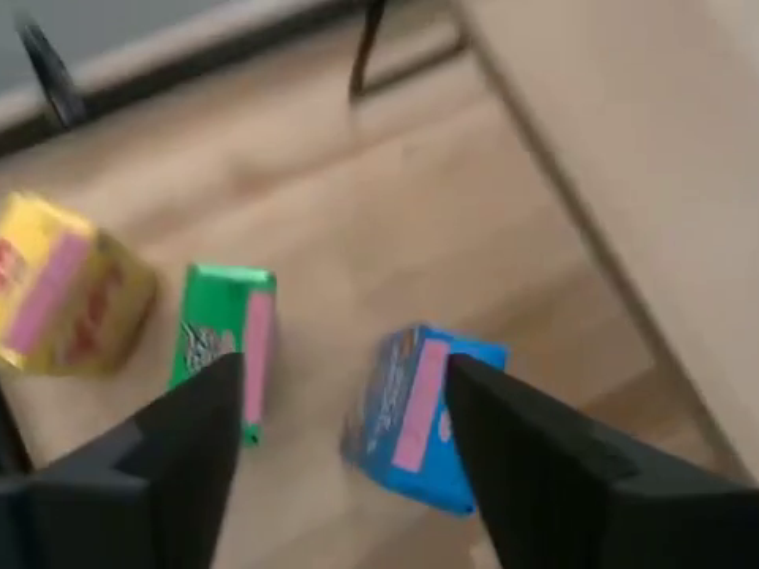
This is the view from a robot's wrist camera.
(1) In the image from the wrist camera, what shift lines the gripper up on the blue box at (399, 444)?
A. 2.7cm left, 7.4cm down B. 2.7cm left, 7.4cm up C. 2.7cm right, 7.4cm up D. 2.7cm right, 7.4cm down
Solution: D
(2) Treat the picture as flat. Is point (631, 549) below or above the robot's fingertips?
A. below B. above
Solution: A
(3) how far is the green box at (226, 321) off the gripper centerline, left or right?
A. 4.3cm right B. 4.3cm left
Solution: B
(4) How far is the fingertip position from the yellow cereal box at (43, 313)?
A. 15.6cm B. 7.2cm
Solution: A
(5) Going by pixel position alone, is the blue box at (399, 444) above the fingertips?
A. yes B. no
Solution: B
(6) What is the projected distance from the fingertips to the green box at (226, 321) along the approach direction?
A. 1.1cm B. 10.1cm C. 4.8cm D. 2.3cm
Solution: B
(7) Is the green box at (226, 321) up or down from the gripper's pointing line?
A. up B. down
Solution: B
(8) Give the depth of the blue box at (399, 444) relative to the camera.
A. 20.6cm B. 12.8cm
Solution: A
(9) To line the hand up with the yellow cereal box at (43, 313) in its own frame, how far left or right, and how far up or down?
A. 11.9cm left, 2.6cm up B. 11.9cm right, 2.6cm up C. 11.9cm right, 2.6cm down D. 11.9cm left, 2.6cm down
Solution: D
